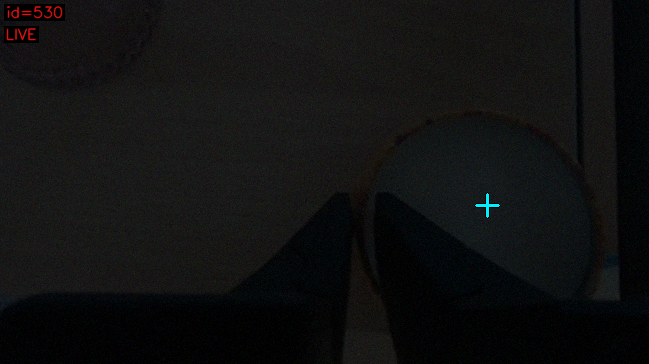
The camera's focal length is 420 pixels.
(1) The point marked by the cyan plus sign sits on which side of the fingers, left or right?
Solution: Right.
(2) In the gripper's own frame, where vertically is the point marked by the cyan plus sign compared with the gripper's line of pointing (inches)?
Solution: 0.1 inches up.
